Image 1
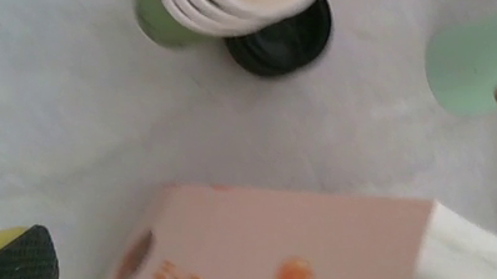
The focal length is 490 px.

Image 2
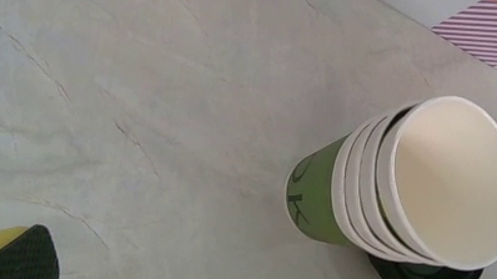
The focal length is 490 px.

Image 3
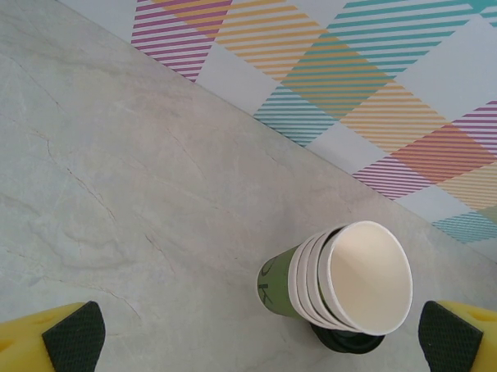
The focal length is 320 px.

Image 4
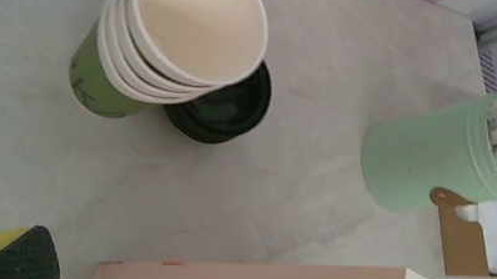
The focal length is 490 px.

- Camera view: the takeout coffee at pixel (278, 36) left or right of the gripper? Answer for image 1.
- left
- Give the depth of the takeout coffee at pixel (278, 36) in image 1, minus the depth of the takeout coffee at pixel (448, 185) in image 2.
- 118 mm
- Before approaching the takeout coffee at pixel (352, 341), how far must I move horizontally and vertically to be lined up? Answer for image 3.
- 108 mm right; 234 mm down
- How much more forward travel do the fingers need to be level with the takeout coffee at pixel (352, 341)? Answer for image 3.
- 187 mm
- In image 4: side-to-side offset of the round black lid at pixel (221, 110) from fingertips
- 59 mm left
